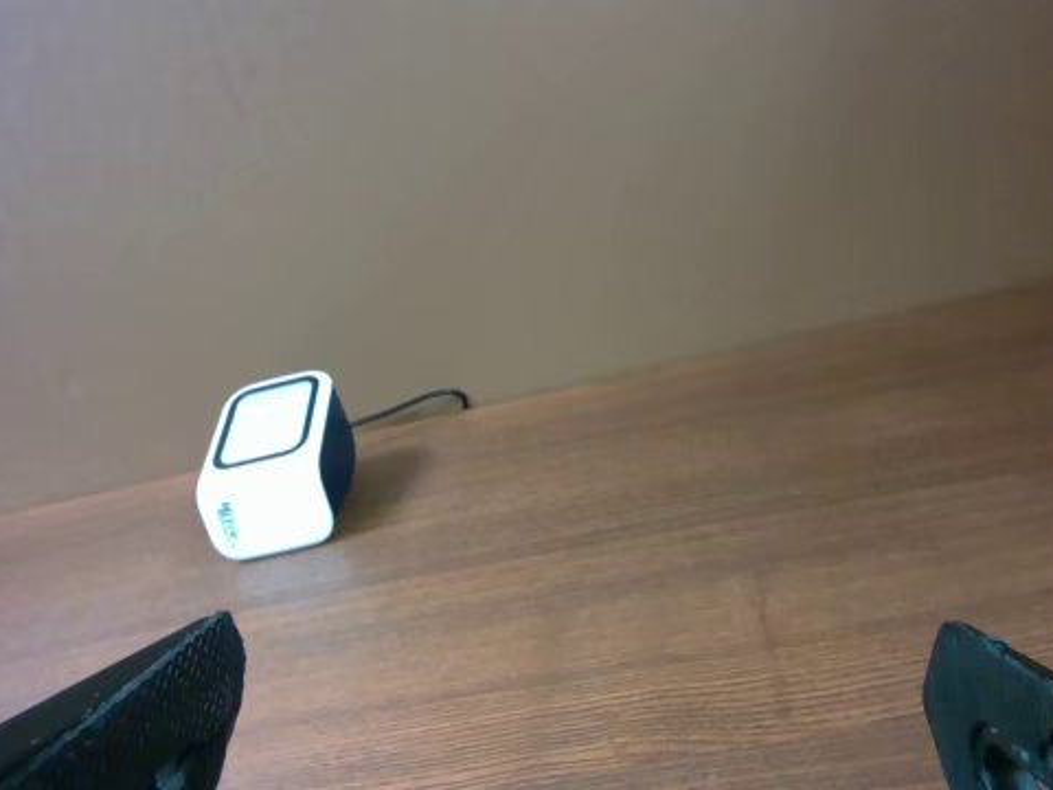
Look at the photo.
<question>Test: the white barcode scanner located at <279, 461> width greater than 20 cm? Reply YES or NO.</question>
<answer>NO</answer>
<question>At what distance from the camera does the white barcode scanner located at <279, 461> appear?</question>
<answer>48.2 cm</answer>
